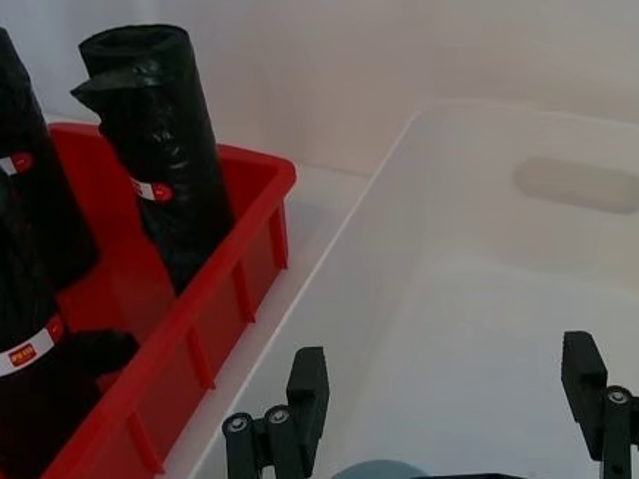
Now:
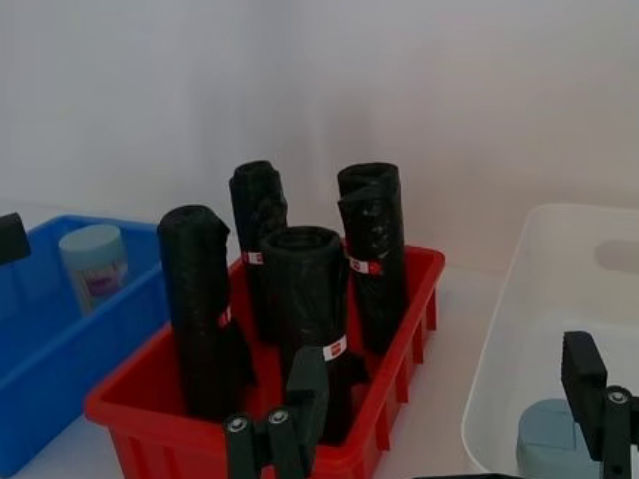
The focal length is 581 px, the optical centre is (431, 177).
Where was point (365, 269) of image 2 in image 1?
[149, 194]
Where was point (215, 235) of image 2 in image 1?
out of view
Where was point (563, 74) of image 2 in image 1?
out of view
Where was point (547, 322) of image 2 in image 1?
[440, 264]
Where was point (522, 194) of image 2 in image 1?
[425, 79]
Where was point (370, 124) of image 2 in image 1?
out of view
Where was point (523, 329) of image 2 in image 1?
[401, 279]
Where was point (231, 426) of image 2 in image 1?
on the gripper
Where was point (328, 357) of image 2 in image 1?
[7, 369]
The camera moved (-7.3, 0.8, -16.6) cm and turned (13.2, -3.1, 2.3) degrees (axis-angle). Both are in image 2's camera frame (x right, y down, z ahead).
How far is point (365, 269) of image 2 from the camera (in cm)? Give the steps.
Same point in image 1: (149, 194)
Lens distortion: small
Without the rotation = (149, 194) rotated by (-13.2, 3.1, -2.3) degrees = (181, 340)
Parallax in x = 181 - 365 = -184 px
Pixels from centre = 181 - 431 = -250 px
Depth = (focal length * move right - pixels from centre * move ahead) / parallax = (581 * (-7.3) - (-250) * (-16.6)) / (-184) = (-4241.3 - 4150) / (-184) = -8391.3 / (-184) = 45.6 cm
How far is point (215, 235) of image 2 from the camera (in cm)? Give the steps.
Same point in image 1: out of view, so can't triangulate
Estimated depth ~ 36.8 cm
